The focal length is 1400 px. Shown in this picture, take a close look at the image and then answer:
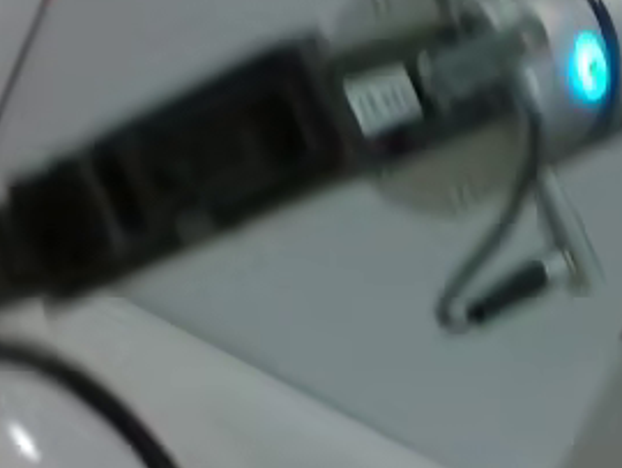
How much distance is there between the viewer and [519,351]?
0.793 meters

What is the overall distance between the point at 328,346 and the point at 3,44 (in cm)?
25.7

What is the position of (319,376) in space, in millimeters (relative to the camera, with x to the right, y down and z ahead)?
(5, 84, 820)

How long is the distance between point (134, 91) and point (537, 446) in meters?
0.314

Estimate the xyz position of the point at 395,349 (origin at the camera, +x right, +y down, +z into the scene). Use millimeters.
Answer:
(49, 67, 809)

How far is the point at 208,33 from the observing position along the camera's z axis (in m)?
0.826

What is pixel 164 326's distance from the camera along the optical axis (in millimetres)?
832

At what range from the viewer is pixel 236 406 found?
743 mm

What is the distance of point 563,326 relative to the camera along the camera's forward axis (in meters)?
0.786

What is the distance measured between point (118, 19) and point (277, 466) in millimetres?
303

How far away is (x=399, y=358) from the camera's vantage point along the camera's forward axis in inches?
31.83

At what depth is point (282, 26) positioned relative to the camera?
81.5 cm

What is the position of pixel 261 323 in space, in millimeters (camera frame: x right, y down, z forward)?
(-29, 53, 827)

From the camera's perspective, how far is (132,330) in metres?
0.791

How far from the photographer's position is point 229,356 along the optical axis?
0.831m
